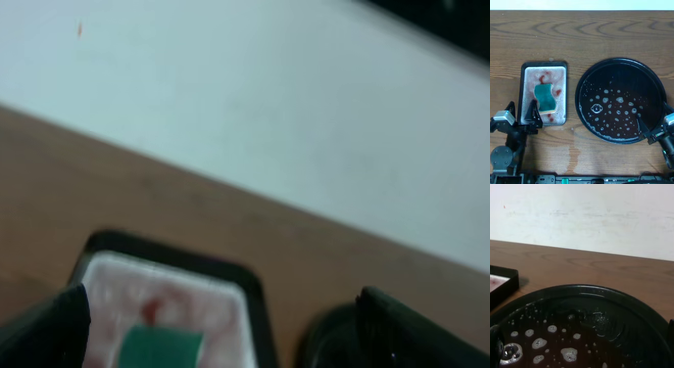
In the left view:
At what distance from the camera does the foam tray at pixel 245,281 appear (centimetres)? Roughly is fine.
36

